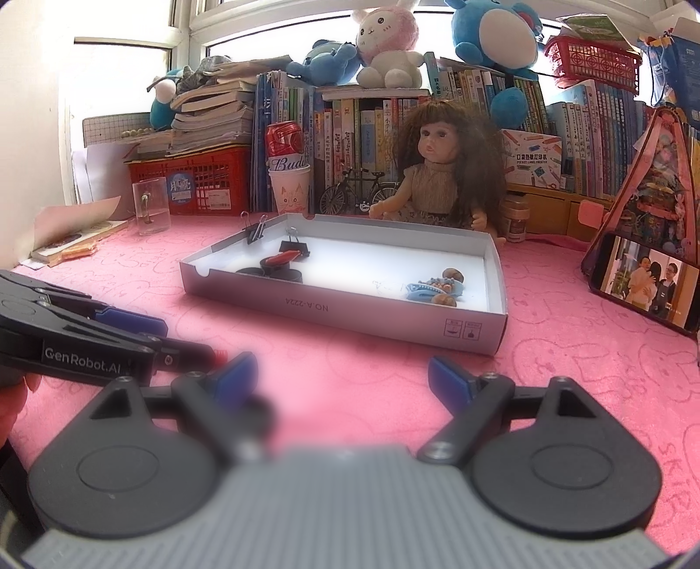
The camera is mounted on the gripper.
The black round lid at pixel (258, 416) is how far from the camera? 16.9 cm
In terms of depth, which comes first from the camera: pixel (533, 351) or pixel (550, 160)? pixel (533, 351)
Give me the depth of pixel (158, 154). 66.7 cm
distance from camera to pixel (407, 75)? 52.3 cm
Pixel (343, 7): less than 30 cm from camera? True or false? false
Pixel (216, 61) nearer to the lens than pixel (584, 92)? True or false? false
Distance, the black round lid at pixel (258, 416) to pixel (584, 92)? 67.8 cm
